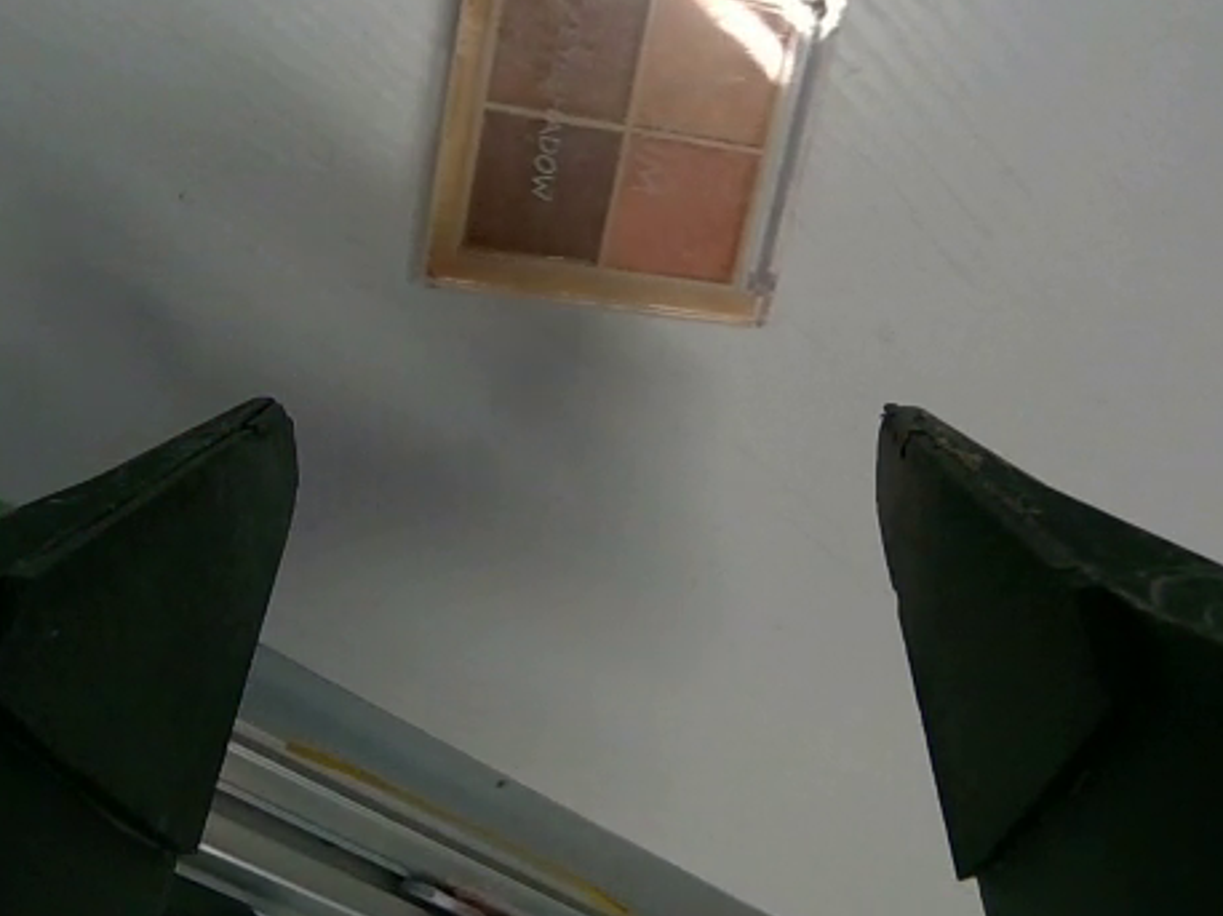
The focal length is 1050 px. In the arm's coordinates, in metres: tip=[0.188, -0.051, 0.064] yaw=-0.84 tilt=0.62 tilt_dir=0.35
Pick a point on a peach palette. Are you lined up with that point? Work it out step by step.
Peach palette: pixel (634, 73)
Spot straight below the gripper: (515, 306)
Gap right in the picture: about 0.022 m
Gap up in the picture: about 0.044 m
Picture right, in the arm's axes = (cos(yaw), sin(yaw)) = (cos(-0.84), sin(-0.84)) = (0.667, -0.745)
Picture up, in the arm's axes = (-sin(yaw), cos(yaw)) = (0.745, 0.667)
Move = gap right * picture right + gap up * picture up = 0.022 * (0.667, -0.745) + 0.044 * (0.745, 0.667) = (0.047, 0.013) m
Goal = tip + move = (0.188, -0.051) + (0.047, 0.013) = (0.235, -0.038) m
Length of the move = sqrt(0.047^2 + 0.013^2) = 0.049 m
Lined up (within 0.02 m)? 0.049 >= 0.02, so no
